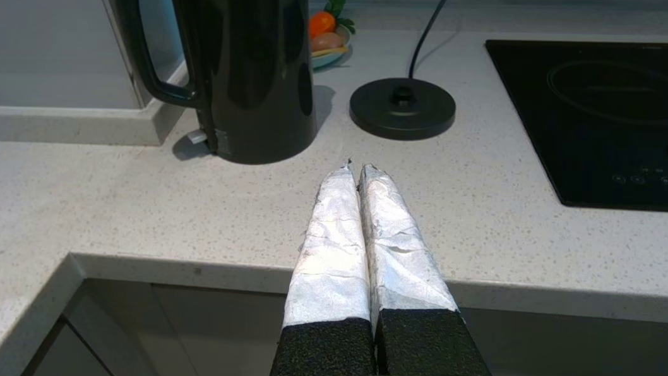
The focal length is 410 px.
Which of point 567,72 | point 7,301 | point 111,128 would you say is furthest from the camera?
point 567,72

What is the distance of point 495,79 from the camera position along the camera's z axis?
641mm

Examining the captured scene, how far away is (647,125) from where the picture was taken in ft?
1.724

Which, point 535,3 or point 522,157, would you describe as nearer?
point 522,157

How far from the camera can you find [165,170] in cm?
47.8

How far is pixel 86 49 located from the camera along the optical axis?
453 millimetres

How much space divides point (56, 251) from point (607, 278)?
0.496 m

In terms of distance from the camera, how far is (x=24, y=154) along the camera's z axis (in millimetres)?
507

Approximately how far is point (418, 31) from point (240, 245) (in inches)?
22.56

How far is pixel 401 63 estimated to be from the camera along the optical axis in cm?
67.5

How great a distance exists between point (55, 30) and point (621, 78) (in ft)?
2.507

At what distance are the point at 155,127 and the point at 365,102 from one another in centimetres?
27.2

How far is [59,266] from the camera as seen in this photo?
14.44 inches

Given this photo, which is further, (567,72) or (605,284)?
(567,72)

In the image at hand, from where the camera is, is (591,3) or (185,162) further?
(591,3)

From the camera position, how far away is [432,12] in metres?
0.762

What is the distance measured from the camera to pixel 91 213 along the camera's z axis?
0.423 meters

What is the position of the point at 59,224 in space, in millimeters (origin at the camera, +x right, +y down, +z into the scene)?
(-285, 37, 410)

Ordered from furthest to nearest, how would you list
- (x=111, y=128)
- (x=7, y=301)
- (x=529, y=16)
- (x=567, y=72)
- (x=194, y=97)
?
(x=529, y=16), (x=567, y=72), (x=111, y=128), (x=194, y=97), (x=7, y=301)

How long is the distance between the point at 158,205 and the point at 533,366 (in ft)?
1.448

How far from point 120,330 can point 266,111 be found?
0.316 metres

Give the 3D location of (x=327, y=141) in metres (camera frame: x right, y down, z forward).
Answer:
(-0.009, -0.058, 0.519)

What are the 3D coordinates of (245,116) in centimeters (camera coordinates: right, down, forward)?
(-9.3, -7.4, 42.8)
